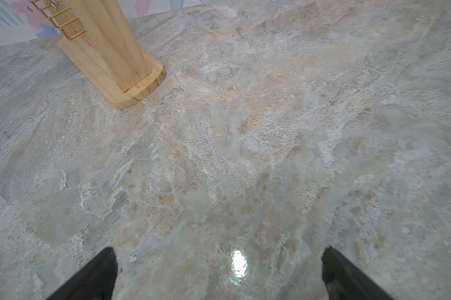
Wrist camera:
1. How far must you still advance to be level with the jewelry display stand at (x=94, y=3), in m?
0.197 m
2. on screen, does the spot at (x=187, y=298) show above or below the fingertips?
below
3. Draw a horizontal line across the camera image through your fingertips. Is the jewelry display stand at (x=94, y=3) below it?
no
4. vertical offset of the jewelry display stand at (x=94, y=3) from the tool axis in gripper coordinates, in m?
up 0.103 m
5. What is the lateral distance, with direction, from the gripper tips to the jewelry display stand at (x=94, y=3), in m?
left 0.136 m
